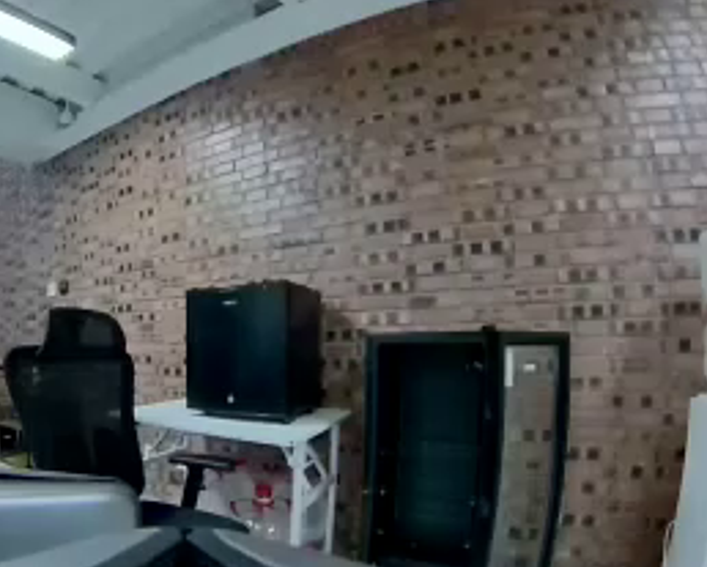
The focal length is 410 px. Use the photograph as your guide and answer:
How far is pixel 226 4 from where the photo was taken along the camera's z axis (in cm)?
200.3

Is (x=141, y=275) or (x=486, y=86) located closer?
(x=486, y=86)

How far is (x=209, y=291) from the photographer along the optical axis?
4.464 feet

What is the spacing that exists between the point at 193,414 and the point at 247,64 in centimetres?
167.6

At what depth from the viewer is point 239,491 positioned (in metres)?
1.376

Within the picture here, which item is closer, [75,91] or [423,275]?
[423,275]

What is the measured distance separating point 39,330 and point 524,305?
9.224 ft

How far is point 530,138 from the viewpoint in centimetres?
153.2

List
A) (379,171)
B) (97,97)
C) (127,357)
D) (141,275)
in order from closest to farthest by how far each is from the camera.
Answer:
1. (127,357)
2. (379,171)
3. (141,275)
4. (97,97)

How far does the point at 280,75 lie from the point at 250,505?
1.836m

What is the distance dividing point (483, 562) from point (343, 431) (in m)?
0.705

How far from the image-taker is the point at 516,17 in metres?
1.569

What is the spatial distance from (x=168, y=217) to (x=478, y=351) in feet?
5.197

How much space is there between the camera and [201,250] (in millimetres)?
1894

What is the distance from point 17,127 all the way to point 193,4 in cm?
148.2

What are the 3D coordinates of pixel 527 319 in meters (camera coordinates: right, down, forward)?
(0.598, 0.112, 1.478)

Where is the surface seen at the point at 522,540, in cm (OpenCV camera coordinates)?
(64.7, 85.8, 135.4)

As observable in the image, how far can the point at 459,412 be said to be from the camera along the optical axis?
1420 mm

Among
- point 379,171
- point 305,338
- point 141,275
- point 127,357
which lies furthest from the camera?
point 141,275

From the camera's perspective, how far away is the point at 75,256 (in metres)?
2.196

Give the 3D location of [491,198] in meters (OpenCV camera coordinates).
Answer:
(0.498, -0.300, 1.554)

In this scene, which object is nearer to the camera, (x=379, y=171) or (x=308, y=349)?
(x=308, y=349)

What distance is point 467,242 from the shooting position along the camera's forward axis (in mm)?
1562
